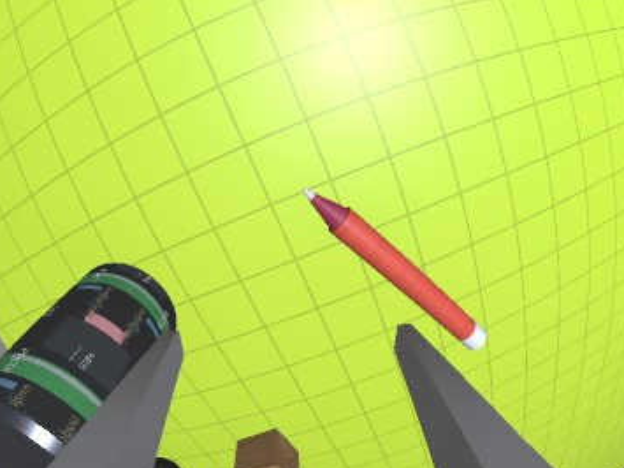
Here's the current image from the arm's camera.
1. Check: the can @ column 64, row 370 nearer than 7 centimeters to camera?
Nope
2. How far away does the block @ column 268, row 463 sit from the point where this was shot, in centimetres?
20.3 centimeters
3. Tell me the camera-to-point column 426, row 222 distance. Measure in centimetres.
18.9 centimeters
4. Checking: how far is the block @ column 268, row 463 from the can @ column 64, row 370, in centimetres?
15.9 centimeters
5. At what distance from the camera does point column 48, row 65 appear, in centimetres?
14.4 centimeters
